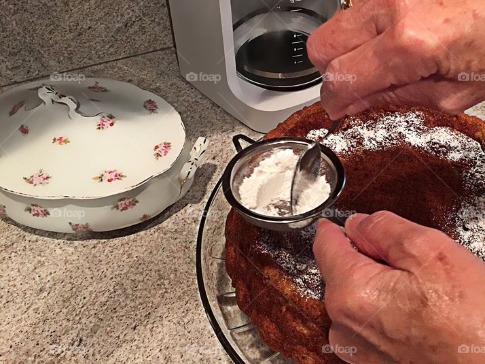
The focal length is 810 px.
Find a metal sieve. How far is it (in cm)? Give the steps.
Location: (263, 152)
Opposite edges: (225, 170), (340, 192)
Apparent size = √((340 - 225)² + (192 - 170)²) = 117 px
Real size ≈ 8.2 cm
Depth = focal length × real size / apparent size = 810 × 8.2 / 117 = 56.8 cm
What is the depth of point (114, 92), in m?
0.689
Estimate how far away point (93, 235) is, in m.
0.647
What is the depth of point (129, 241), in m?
0.644
